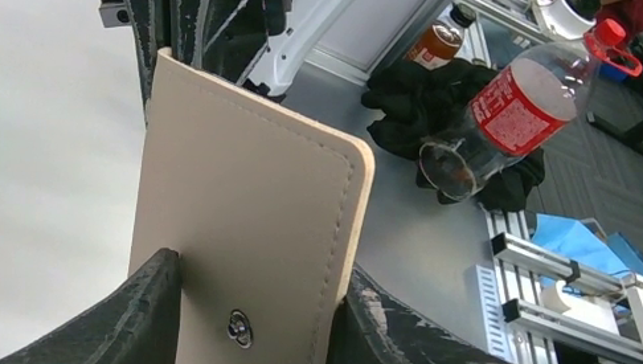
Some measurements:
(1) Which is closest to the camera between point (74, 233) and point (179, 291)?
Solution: point (179, 291)
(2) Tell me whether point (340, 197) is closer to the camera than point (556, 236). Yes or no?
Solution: yes
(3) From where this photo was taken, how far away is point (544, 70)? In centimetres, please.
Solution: 75.9 centimeters
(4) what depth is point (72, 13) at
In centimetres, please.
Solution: 73.5 centimeters
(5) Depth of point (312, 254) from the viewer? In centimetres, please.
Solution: 11.8 centimeters
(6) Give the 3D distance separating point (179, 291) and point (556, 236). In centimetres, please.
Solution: 228.7 centimeters
